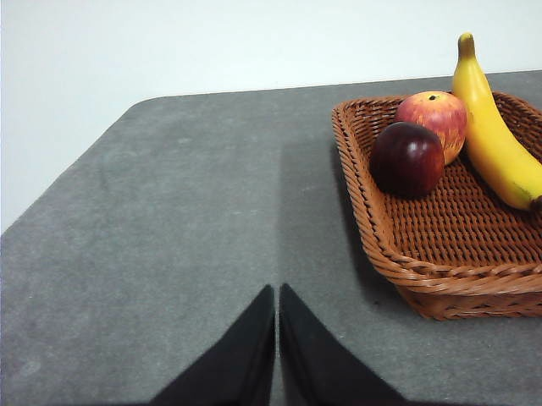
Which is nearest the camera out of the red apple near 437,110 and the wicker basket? The wicker basket
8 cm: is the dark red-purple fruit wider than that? No
